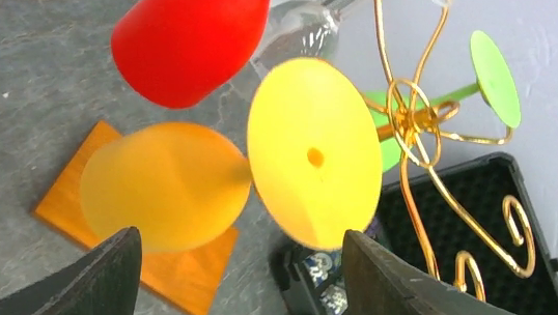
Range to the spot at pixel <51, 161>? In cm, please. 42.3 cm.
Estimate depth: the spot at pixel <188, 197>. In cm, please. 22.3 cm.
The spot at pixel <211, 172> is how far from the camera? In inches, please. 8.8 in.
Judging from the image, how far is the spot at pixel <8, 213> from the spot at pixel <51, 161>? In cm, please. 6.6 cm.
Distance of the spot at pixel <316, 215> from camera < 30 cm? Yes.
